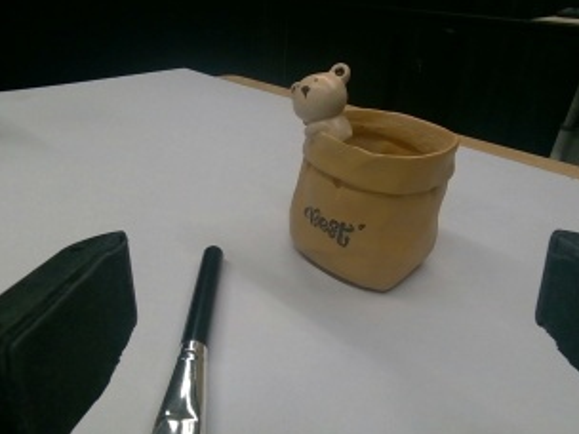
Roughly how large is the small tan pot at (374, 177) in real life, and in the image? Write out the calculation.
Physical span: about 10.0 cm
Edge pixels: (346, 281), (390, 113)
Span in pixels = sqrt((390 - 346)^2 + (281 - 113)^2) = 174 px
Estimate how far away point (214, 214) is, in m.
0.283
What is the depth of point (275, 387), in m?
0.167
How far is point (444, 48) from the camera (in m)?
1.544
